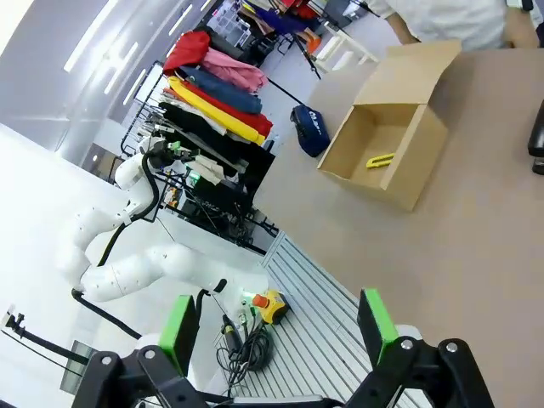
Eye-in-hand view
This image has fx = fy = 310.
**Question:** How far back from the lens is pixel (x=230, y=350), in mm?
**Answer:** Approx. 1014 mm

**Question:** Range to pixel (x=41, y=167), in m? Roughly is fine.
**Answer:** Approx. 1.49 m

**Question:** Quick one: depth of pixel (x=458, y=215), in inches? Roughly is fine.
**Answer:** Approx. 17 in

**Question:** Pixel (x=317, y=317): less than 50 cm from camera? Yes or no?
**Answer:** No

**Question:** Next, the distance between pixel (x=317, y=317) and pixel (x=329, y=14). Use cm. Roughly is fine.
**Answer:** Approx. 409 cm

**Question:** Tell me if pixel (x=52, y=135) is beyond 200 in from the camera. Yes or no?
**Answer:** No

